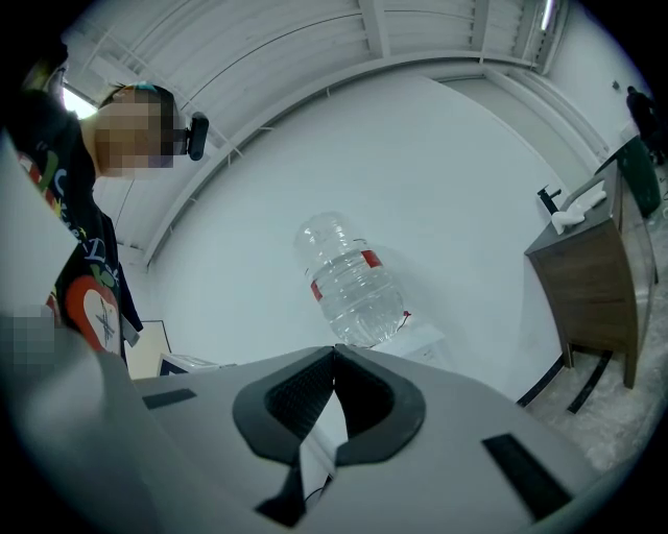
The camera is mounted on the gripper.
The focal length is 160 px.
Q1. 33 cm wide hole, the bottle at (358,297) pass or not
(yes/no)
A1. yes

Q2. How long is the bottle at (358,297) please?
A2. 43.1 cm

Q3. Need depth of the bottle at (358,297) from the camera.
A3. 41.9 cm

